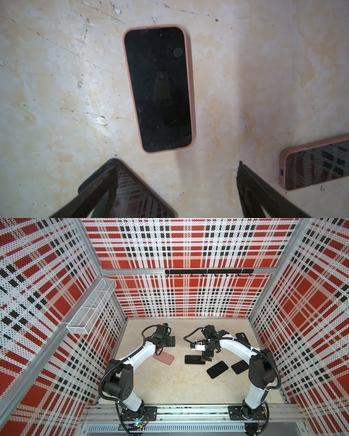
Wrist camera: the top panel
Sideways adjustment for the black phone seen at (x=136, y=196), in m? 0.060 m left
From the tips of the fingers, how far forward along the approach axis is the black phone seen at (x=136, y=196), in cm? 4.5 cm
